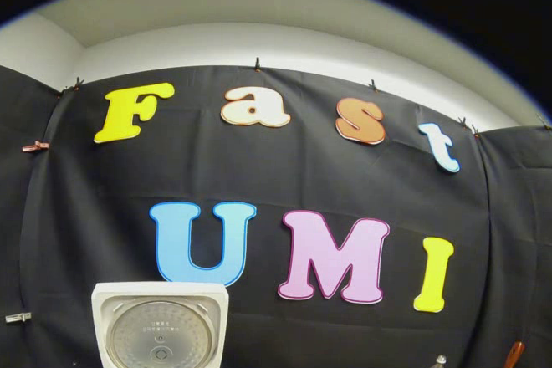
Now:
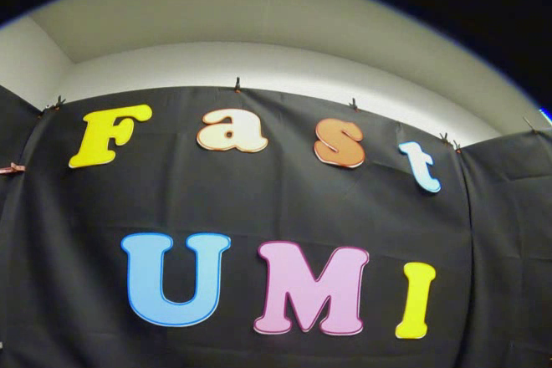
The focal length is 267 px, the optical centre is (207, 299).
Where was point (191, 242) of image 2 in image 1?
[218, 210]
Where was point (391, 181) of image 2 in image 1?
[411, 159]
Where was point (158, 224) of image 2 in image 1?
[185, 193]
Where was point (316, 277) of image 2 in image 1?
[338, 246]
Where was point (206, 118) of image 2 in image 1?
[228, 95]
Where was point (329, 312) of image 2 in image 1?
[350, 280]
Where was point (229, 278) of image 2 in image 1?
[255, 244]
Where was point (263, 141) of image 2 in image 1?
[285, 117]
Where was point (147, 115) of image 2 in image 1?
[170, 92]
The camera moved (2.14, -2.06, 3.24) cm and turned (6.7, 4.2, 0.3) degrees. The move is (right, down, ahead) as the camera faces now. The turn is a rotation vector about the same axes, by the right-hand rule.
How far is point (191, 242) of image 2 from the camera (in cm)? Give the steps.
Same point in image 1: (218, 210)
Lens distortion: too large to triangulate
Depth ~ 75.1 cm
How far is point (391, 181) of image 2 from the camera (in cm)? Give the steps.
Same point in image 1: (411, 159)
Lens distortion: too large to triangulate
Depth ~ 70.2 cm
